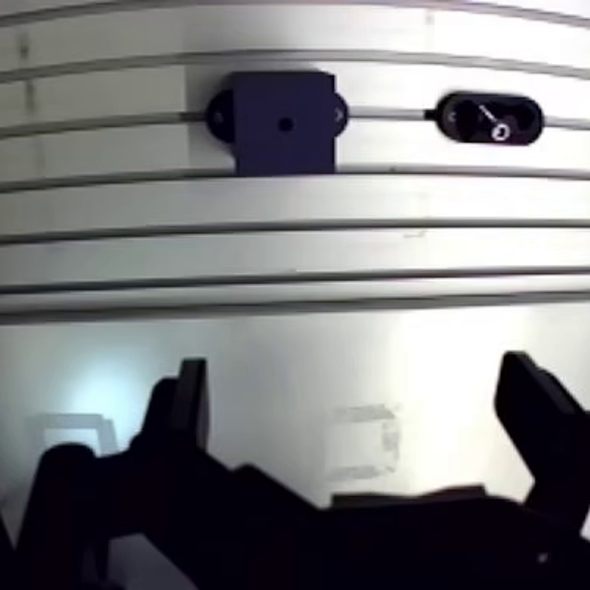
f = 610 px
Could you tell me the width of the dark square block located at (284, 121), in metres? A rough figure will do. 0.07
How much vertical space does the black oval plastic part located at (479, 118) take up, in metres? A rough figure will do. 0.05
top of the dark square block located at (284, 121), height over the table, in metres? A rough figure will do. 0.07
